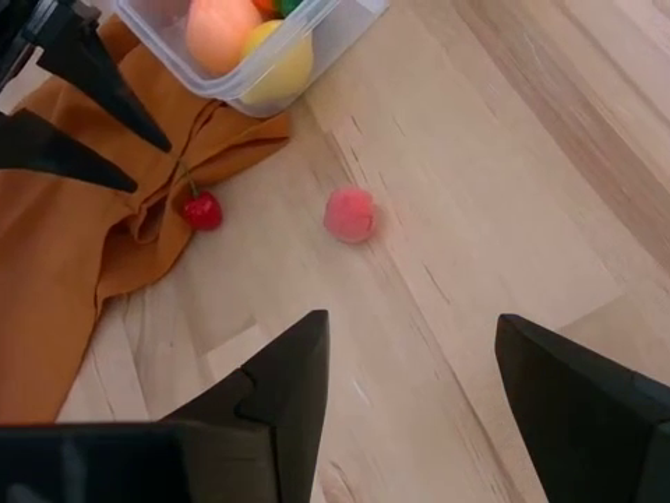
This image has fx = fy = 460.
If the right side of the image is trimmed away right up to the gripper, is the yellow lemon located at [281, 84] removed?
no
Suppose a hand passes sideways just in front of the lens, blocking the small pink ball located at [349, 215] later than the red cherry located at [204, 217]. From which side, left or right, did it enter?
left
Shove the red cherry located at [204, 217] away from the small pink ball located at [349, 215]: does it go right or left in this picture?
left
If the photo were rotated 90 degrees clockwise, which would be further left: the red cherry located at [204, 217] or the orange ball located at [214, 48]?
the red cherry
